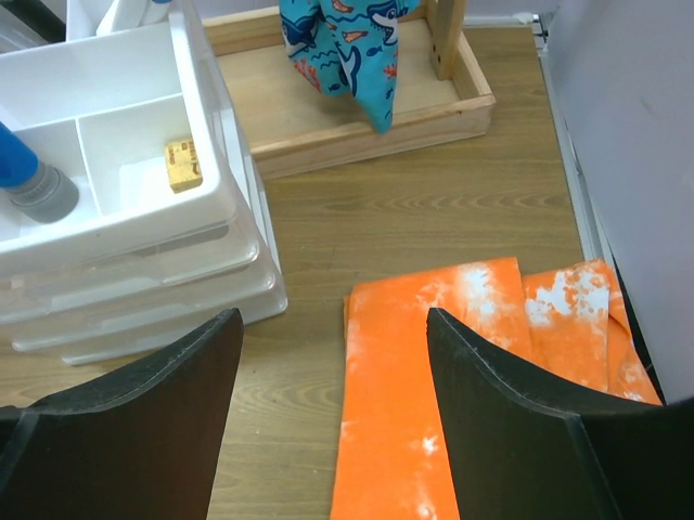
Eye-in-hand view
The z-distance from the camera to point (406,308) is 404 millimetres.
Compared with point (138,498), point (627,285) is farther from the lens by 412 millimetres.
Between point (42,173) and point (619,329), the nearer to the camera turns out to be point (42,173).
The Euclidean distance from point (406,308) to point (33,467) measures 363 millimetres.
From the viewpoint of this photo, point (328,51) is 436 millimetres away.
